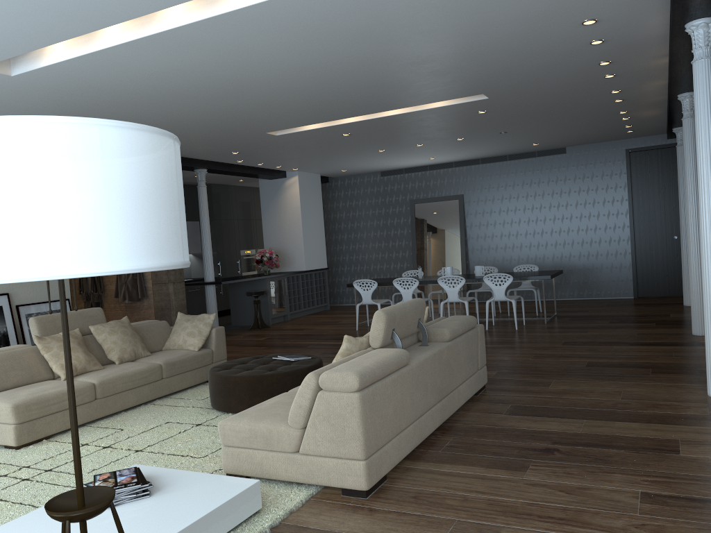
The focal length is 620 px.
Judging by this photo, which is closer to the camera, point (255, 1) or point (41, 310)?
point (255, 1)

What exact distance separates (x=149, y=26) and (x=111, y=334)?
10.1 feet

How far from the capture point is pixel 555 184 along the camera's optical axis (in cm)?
1217

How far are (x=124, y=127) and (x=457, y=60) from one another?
465 cm

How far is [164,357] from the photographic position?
627cm

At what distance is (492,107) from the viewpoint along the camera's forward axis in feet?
25.5

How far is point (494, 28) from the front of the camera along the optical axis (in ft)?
15.8

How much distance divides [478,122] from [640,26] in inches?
149

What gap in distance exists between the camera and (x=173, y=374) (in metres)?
6.17

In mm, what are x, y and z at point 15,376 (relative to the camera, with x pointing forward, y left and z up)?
(5243, 2894, -937)

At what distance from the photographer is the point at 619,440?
13.1 feet

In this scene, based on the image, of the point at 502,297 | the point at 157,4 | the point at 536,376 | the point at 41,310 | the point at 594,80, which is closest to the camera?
the point at 157,4

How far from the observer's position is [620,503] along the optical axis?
10.1 ft

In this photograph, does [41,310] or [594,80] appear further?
[41,310]

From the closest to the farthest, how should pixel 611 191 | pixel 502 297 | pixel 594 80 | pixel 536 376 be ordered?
pixel 536 376, pixel 594 80, pixel 502 297, pixel 611 191

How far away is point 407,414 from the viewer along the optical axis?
3.87 metres

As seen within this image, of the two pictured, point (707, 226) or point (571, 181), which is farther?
point (571, 181)

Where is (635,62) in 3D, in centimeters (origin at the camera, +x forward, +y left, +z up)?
(613, -279, 203)

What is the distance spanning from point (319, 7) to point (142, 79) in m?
2.13

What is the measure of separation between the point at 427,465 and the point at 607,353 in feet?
12.3

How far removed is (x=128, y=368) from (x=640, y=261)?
960 cm

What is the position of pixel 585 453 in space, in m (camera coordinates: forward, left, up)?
(3.79, -1.42, -1.15)

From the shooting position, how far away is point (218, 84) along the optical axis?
5.82m
